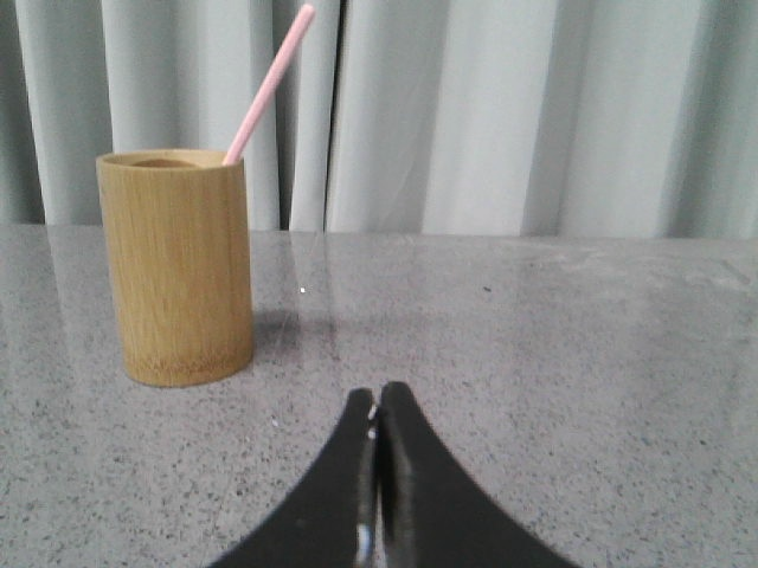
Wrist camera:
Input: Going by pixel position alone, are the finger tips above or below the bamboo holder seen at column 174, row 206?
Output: below
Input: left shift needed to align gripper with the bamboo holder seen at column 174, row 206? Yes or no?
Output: yes
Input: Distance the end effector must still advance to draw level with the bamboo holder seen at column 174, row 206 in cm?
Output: 19.9 centimeters
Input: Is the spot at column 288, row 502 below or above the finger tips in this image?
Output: below
